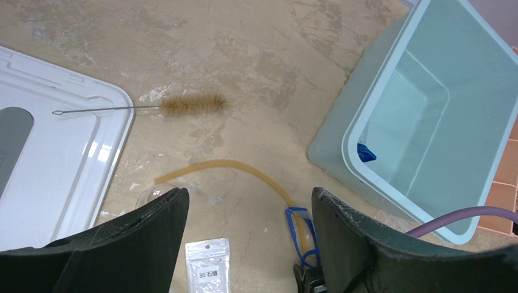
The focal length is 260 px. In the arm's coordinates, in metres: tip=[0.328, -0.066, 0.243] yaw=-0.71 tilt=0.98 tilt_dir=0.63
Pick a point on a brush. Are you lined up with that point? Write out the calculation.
Brush: pixel (189, 104)
Going straight down, the gripper lands at: (203, 185)
Offset right in the picture ≈ -0.024 m
Offset up in the picture ≈ 0.106 m
Picture right, in the arm's axes = (cos(yaw), sin(yaw)) = (cos(-0.71), sin(-0.71)) = (0.758, -0.652)
Picture up, in the arm's axes = (-sin(yaw), cos(yaw)) = (0.652, 0.758)
Move = offset right * picture right + offset up * picture up = -0.024 * (0.758, -0.652) + 0.106 * (0.652, 0.758) = (0.051, 0.096) m
Goal = tip + move = (0.328, -0.066) + (0.051, 0.096) = (0.379, 0.030) m
Distance to move = sqrt(0.051^2 + 0.096^2) = 0.109 m
Lined up (within 0.02 m)? 0.109 >= 0.02, so no
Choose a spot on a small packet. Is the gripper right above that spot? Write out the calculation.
Small packet: pixel (207, 253)
Going straight down, the gripper lands at: (203, 185)
Offset right in the picture ≈ 0.009 m
Offset up in the picture ≈ -0.093 m
Picture right, in the arm's axes = (cos(yaw), sin(yaw)) = (cos(-0.71), sin(-0.71)) = (0.758, -0.652)
Picture up, in the arm's axes = (-sin(yaw), cos(yaw)) = (0.652, 0.758)
Move = offset right * picture right + offset up * picture up = 0.009 * (0.758, -0.652) + (-0.093) * (0.652, 0.758) = (-0.054, -0.076) m
Goal = tip + move = (0.328, -0.066) + (-0.054, -0.076) = (0.274, -0.142) m
Distance to move = sqrt((-0.054)^2 + (-0.076)^2) = 0.093 m
Lined up (within 0.02 m)? 0.093 >= 0.02, so no
